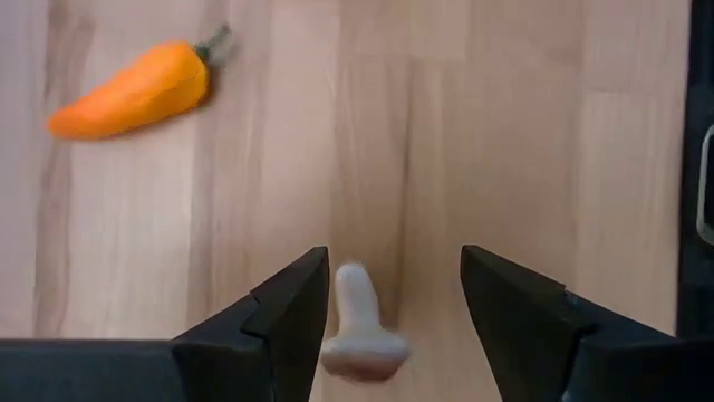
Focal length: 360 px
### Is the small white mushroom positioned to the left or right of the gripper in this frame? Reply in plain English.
Looks like left.

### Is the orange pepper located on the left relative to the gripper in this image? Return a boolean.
True

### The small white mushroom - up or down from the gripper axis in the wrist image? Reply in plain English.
It's down.

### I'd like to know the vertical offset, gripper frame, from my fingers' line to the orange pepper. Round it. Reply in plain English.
2 inches up in the tool frame.

